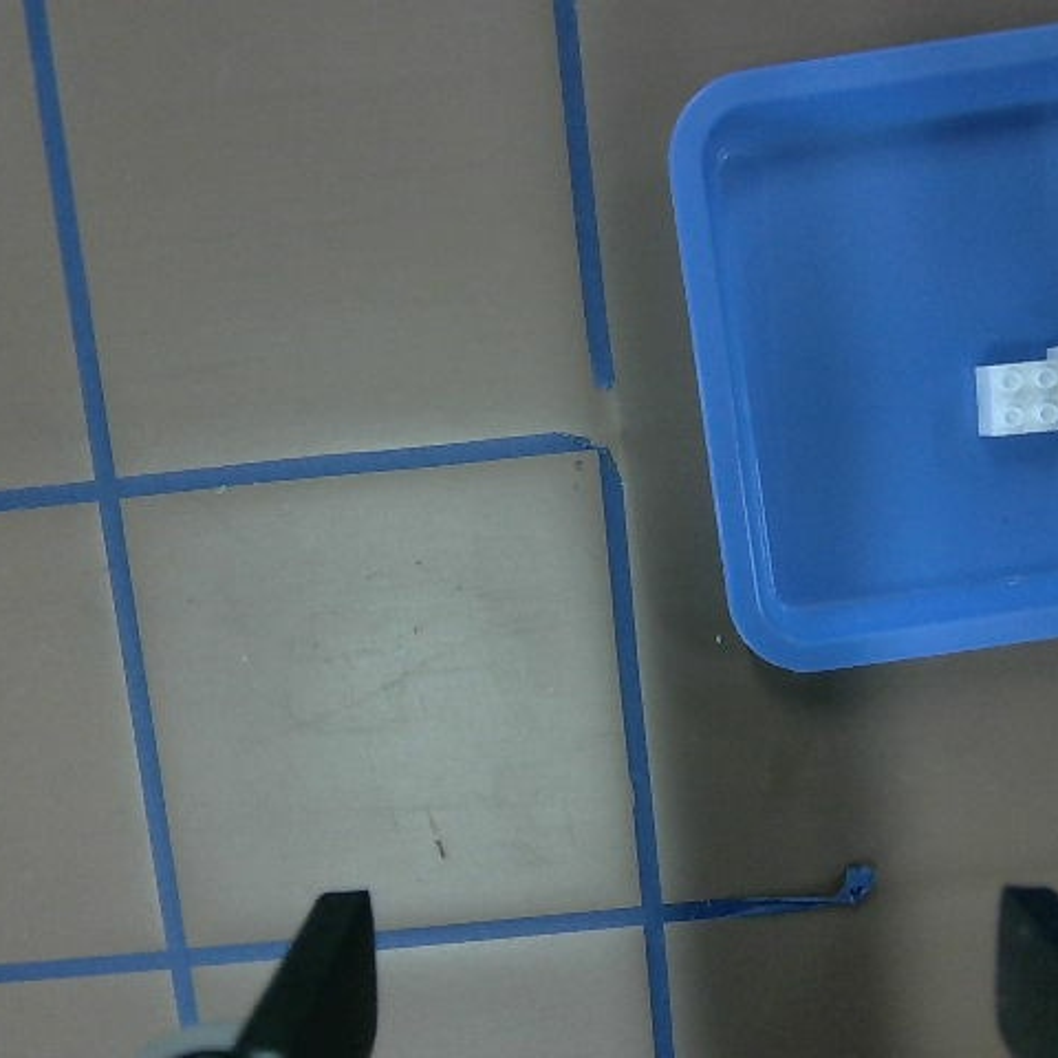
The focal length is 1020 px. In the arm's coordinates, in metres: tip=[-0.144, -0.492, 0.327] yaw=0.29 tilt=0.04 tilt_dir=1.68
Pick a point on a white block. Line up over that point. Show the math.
White block: at (1019, 395)
Going straight down, the gripper lands at: (638, 601)
Offset right in the image ≈ 0.174 m
Offset up in the image ≈ 0.093 m
Image right, in the arm's axes = (cos(yaw), sin(yaw)) = (cos(0.29), sin(0.29)) = (0.958, 0.286)
Image up, in the arm's axes = (-sin(yaw), cos(yaw)) = (-0.286, 0.958)
Move = offset right × image right + offset up × image up = 0.174 × (0.958, 0.286) + 0.093 × (-0.286, 0.958) = (0.140, 0.139) m
Target = tip + move = (-0.144, -0.492) + (0.140, 0.139) = (-0.004, -0.353) m
Length of the move = √(0.140² + 0.139²) = 0.197 m
Lined up before moving (within 0.02 m)? 0.197 ≥ 0.02, so no
